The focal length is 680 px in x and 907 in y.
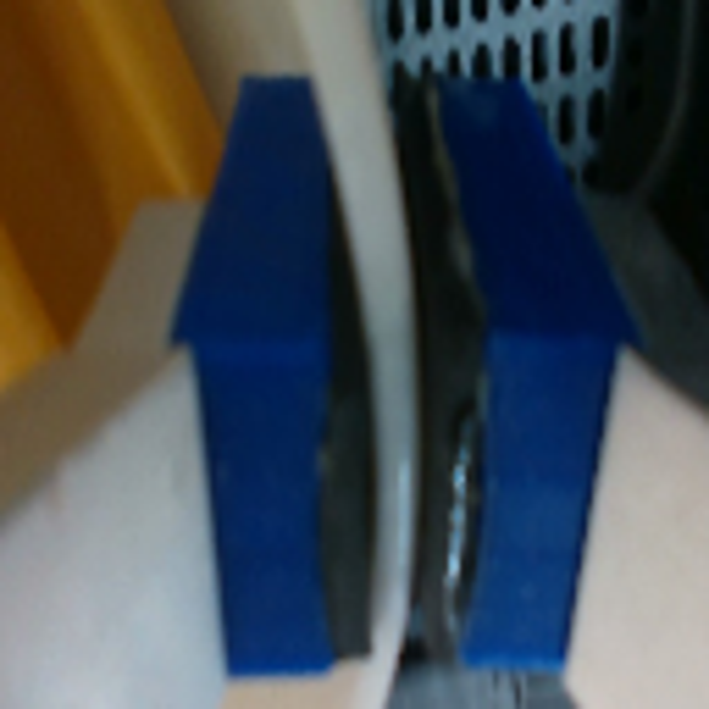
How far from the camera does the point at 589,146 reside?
0.815ft

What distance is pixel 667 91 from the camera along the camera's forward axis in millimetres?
239

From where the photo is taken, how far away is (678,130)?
0.242 meters

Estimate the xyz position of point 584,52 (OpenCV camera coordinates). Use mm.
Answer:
(79, -78, 239)

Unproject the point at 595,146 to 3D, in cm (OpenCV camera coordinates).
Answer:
(8.7, -5.6, 24.9)

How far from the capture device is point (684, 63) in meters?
0.234

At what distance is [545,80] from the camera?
0.795 feet

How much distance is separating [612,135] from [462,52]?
0.058 metres

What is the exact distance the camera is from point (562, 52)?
241 millimetres

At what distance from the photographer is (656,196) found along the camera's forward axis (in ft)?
0.821

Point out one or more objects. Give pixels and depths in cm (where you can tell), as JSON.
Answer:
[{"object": "bowl", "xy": [390, 335]}, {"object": "hot dogs", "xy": [63, 168]}, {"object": "perforated basket floor", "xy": [540, 41], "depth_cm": 24.0}]

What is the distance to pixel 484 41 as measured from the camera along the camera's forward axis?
0.781 feet
